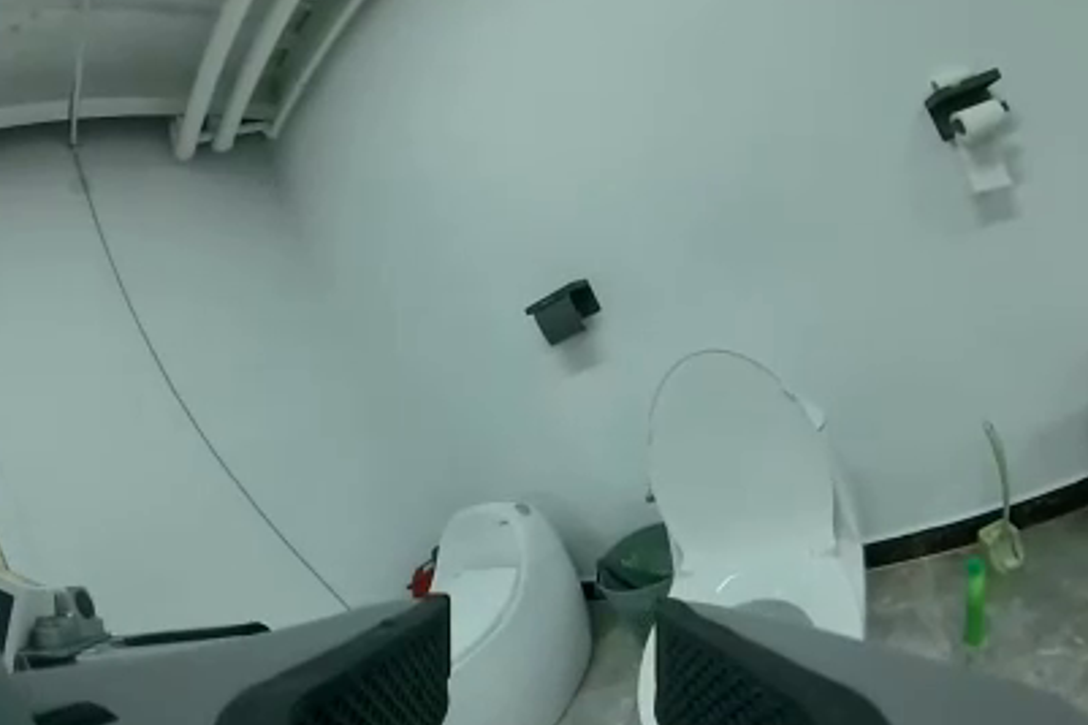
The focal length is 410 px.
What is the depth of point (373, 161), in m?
1.429
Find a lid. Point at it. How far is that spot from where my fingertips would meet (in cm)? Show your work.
Where the fingertips would meet: at (517, 592), depth ≈ 10.7 cm
Lid: at (742, 460), depth ≈ 74.7 cm
Ahead = object depth - fingertip depth = 74.7 - 10.7 = 64.0 cm
Right of the fingertips ≈ 39.4 cm
Down from the fingertips ≈ 6.5 cm
Straight-line distance = sqrt(ahead^2 + right^2 + down^2) = sqrt(64.0^2 + 39.4^2 + 6.5^2) = 75.4 cm
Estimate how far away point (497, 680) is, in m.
0.892
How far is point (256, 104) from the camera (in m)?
1.536
